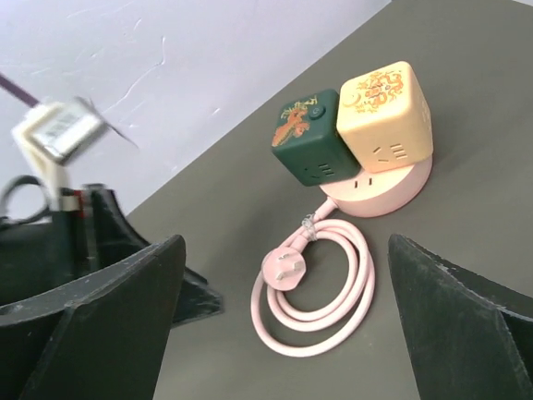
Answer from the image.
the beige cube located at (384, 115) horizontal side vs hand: Right.
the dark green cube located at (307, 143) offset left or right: 1.3 centimetres to the right.
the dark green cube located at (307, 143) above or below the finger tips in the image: Above.
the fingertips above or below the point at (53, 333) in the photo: Above.
